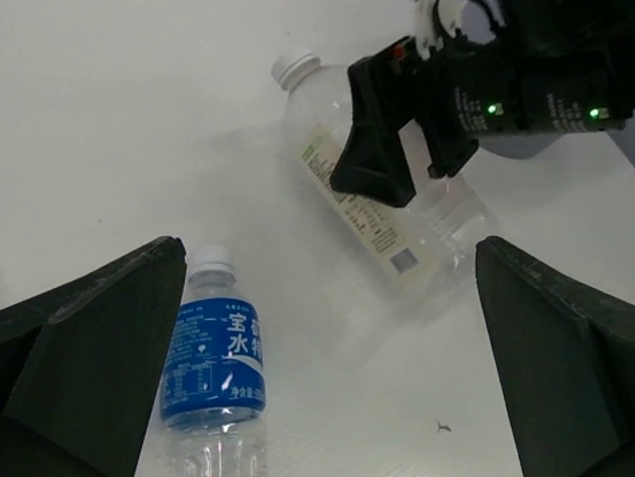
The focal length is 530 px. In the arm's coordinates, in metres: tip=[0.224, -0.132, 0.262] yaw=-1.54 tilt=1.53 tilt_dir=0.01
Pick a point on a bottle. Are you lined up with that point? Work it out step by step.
Bottle: pixel (215, 393)
Spot straight below the gripper: (191, 407)
Error right in the picture ≈ 0.011 m
Error up in the picture ≈ 0.008 m
Picture right, in the arm's axes = (cos(yaw), sin(yaw)) = (cos(-1.54), sin(-1.54)) = (0.031, -1.000)
Picture up, in the arm's axes = (-sin(yaw), cos(yaw)) = (1.000, 0.031)
Move = error right · picture right + error up · picture up = 0.011 · (0.031, -1.000) + 0.008 · (1.000, 0.031) = (0.008, -0.011) m
Target = tip + move = (0.224, -0.132) + (0.008, -0.011) = (0.232, -0.143) m
Length of the move = √(0.008² + (-0.011)²) = 0.014 m
Lined up (within 0.02 m)? 0.014 < 0.02, so yes
